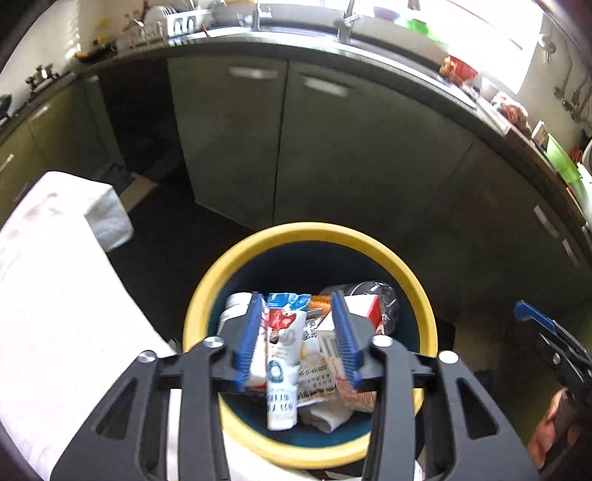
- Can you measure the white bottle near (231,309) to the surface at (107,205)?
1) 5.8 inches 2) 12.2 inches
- 2
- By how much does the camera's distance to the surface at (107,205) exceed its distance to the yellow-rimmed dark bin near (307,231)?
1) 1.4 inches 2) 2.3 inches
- 2
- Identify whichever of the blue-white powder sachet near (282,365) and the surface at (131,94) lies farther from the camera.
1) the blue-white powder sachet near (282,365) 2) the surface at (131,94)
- 2
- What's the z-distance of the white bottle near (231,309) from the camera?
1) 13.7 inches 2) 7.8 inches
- 2
